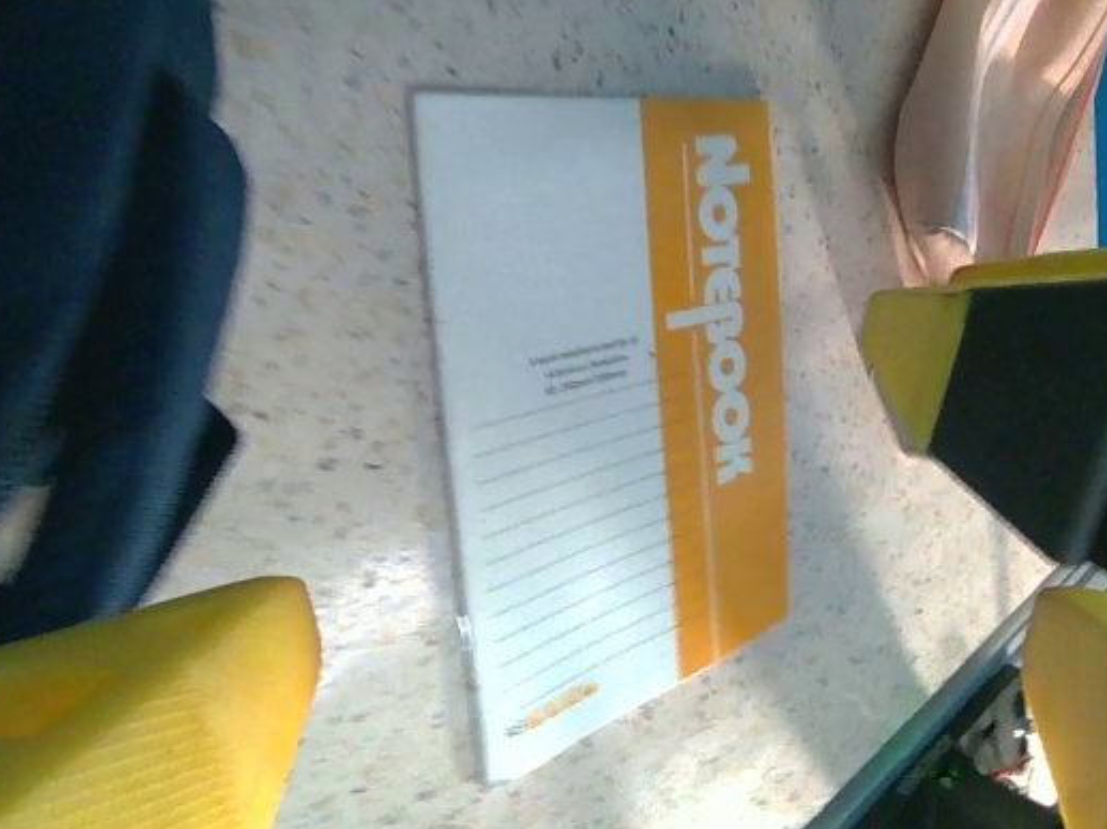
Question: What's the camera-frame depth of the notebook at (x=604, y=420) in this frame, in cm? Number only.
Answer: 26.3

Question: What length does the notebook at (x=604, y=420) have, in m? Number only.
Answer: 0.200

